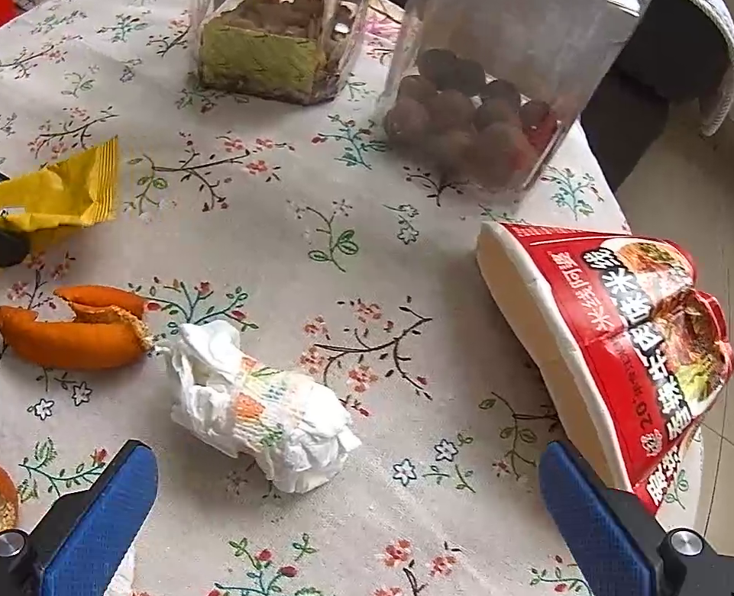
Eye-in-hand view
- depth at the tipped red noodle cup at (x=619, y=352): 15.2 cm
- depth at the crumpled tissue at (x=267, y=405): 13.2 cm
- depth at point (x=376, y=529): 15.2 cm
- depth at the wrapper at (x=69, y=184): 17.0 cm
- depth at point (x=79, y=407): 15.2 cm
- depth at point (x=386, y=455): 16.6 cm
